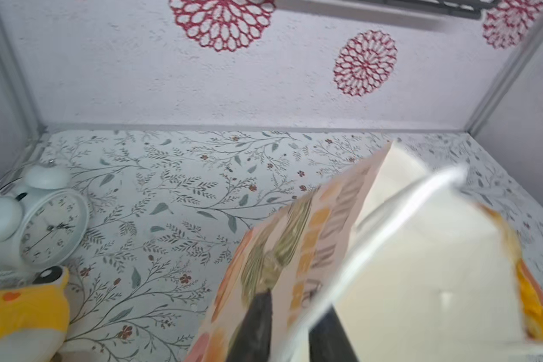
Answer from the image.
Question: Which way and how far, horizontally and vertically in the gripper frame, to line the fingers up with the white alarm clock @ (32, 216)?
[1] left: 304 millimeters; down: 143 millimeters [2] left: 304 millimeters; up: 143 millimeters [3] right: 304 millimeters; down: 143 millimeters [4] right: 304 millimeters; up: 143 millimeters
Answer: [1] left: 304 millimeters; down: 143 millimeters

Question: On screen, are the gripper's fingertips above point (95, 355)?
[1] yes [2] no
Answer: [1] yes

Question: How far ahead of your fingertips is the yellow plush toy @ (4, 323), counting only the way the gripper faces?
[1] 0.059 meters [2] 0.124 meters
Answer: [2] 0.124 meters

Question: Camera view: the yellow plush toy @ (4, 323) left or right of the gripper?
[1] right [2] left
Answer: [2] left

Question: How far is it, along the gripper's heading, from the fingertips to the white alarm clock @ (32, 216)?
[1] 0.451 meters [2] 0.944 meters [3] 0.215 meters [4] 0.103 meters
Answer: [3] 0.215 meters

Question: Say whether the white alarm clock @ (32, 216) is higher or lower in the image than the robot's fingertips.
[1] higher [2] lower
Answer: [1] higher

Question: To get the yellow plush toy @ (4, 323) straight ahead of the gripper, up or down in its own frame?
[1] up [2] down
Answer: [2] down

